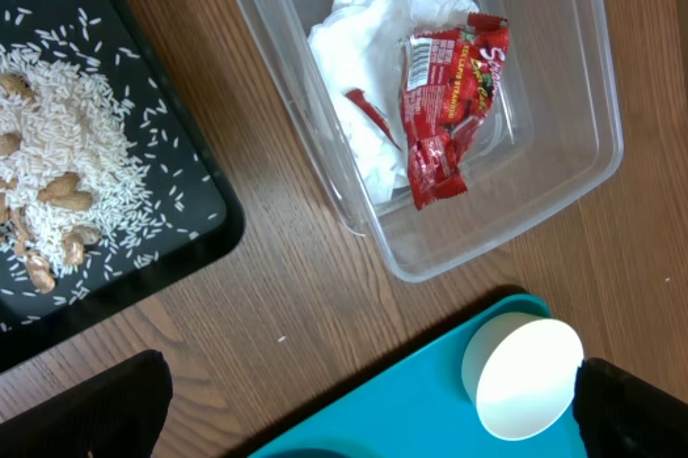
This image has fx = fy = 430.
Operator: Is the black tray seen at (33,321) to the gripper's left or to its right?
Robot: left
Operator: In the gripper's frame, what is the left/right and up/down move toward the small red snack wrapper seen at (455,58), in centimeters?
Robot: 5.1 centimeters to the right and 4.9 centimeters up
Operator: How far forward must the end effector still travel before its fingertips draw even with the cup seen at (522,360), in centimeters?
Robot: 21.7 centimeters
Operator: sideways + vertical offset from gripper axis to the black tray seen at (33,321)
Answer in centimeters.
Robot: 22.2 centimeters to the left and 10.5 centimeters down
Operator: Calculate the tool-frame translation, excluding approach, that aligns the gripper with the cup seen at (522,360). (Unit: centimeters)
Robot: 13.2 centimeters to the right and 20.5 centimeters down
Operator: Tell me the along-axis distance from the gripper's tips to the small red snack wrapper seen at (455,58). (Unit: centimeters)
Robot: 21.6 centimeters
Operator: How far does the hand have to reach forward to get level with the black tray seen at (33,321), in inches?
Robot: 5.8 inches
